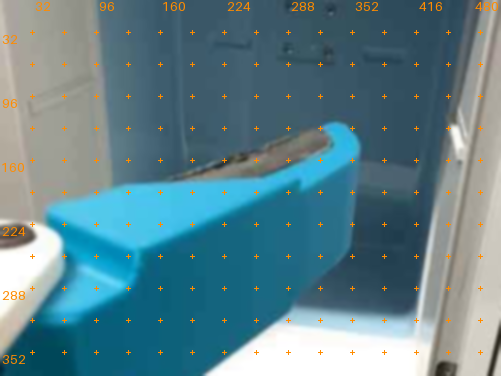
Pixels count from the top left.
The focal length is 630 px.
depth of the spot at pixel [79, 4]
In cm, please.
Approximately 35.8cm.
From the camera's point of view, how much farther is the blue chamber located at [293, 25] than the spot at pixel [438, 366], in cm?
I'd say 15.9cm.
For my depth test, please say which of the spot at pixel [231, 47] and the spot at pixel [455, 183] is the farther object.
The spot at pixel [231, 47] is deeper.
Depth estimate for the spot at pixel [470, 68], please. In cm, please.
That's 29.4cm.
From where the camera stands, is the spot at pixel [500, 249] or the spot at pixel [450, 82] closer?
The spot at pixel [500, 249], I think.
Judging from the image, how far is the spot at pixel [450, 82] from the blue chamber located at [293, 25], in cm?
Looks like 12.1cm.
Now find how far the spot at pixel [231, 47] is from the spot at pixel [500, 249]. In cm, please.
The distance is about 28.9cm.
